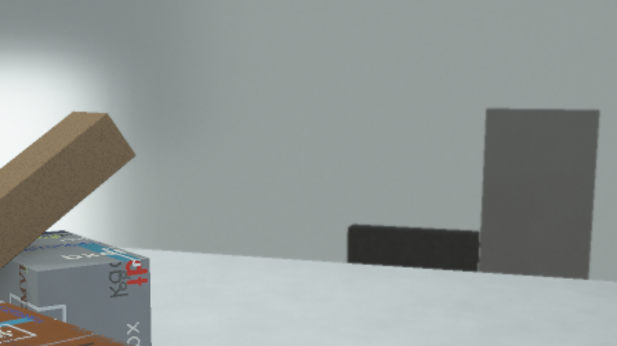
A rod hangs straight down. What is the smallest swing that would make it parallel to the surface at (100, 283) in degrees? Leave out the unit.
0
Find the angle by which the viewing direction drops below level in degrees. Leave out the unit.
5
